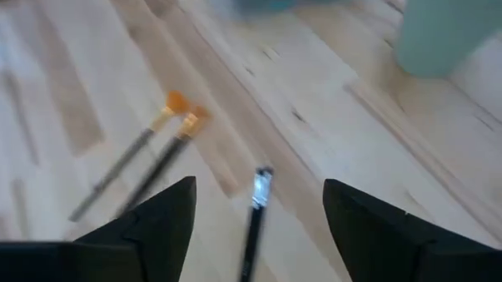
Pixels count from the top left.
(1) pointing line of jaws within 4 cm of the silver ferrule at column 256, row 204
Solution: No
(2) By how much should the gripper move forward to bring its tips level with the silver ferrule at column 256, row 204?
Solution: About 12.0 cm
